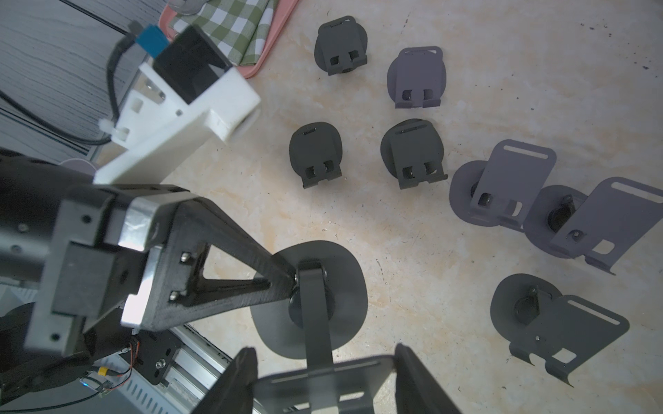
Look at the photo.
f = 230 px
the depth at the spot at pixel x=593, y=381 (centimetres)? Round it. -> 27
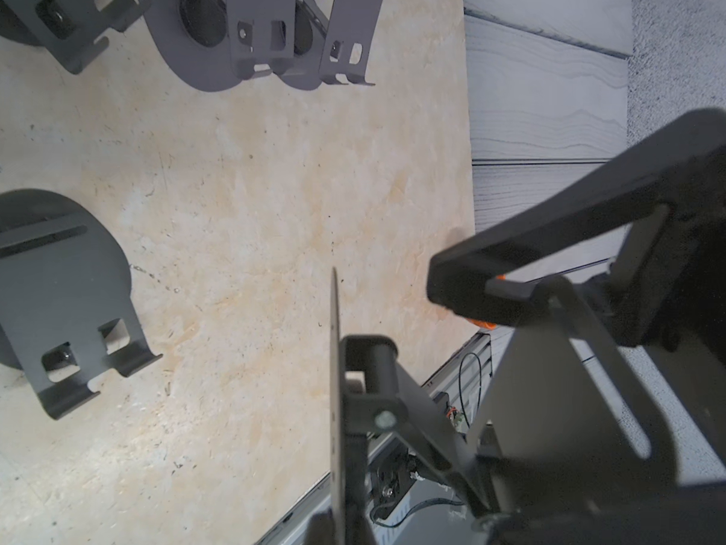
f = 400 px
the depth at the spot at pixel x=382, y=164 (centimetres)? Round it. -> 47
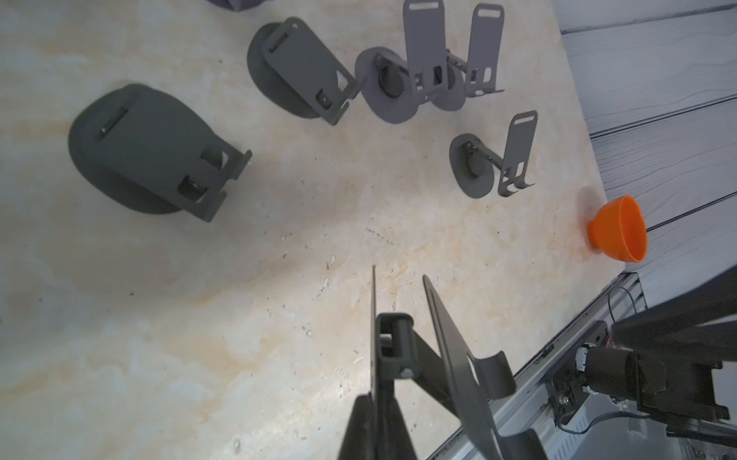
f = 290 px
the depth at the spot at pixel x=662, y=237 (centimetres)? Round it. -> 56
